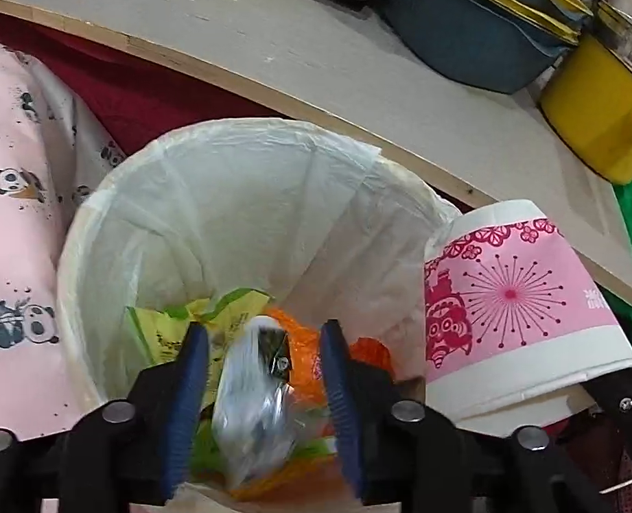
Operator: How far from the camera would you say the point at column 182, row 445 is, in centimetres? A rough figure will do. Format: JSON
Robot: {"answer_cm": 8}
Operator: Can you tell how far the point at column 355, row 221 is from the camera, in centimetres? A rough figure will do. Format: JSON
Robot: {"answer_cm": 32}
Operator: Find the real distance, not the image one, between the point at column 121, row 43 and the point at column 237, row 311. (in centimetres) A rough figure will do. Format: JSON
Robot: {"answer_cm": 24}
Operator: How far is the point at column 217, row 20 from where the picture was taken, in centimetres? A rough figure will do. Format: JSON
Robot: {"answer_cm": 31}
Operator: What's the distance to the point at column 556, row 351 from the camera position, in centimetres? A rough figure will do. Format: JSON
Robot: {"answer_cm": 12}
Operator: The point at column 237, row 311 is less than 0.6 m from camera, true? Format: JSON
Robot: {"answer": true}
